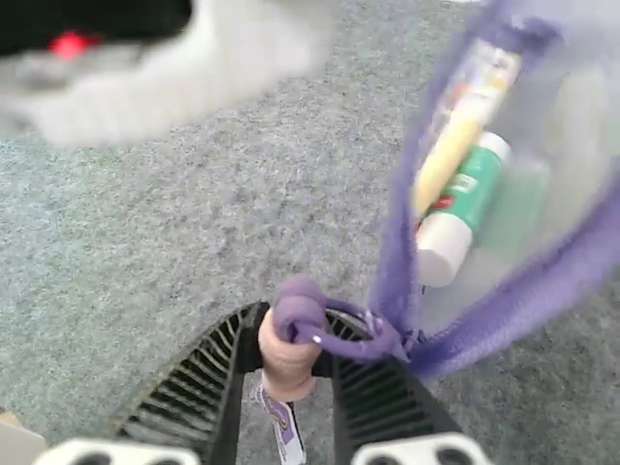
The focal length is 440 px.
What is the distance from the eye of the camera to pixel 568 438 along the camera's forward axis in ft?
0.66

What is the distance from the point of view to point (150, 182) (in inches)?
13.65

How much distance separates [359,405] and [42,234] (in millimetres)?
323

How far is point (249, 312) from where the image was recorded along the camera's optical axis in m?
0.12

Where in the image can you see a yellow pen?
(451, 146)

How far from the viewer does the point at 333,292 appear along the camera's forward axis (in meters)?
0.26

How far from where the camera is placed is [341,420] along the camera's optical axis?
87 millimetres

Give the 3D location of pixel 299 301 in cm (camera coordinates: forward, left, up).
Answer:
(10.9, 0.5, -1.7)

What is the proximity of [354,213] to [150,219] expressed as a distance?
15.0cm

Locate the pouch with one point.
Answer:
(503, 222)

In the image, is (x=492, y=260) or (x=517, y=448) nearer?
(x=517, y=448)

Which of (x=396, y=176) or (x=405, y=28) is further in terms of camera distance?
(x=405, y=28)

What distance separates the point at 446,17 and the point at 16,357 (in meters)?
0.46

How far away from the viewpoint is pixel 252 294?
0.886ft

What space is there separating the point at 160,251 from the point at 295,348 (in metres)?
0.22

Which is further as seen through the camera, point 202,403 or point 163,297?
point 163,297

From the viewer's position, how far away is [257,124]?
37.3 centimetres

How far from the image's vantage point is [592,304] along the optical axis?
237 millimetres

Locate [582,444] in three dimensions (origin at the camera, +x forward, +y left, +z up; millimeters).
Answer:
(198, -119, -96)
